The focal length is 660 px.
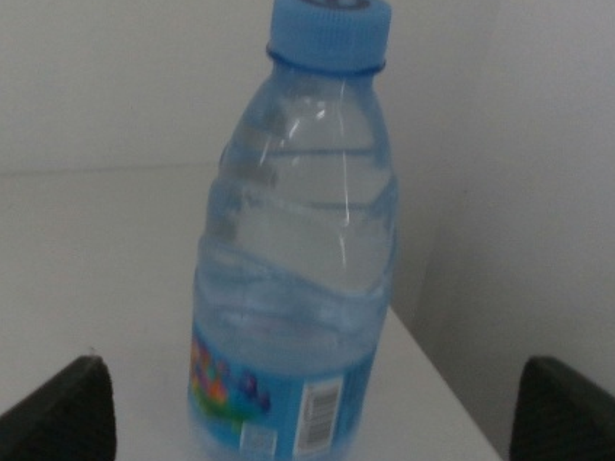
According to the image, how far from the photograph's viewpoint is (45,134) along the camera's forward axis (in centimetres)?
39.8

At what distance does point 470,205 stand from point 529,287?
0.08m

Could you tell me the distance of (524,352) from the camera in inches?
17.97

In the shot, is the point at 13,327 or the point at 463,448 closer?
the point at 463,448

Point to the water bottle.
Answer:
(300, 246)

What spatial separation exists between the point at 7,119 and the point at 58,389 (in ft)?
1.08

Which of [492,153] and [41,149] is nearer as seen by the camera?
[41,149]

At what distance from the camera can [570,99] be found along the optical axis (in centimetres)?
40.5

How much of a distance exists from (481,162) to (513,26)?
96 millimetres

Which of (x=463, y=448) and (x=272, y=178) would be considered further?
(x=463, y=448)

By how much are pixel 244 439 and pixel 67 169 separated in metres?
0.26

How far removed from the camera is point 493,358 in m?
0.49

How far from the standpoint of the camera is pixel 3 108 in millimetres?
380

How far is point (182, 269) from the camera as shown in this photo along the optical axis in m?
0.34

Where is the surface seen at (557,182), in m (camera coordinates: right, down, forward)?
(0.155, -0.030, 0.418)

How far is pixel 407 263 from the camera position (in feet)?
1.84

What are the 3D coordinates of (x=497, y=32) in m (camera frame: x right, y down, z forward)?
(0.131, -0.136, 0.462)

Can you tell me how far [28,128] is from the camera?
0.39 meters
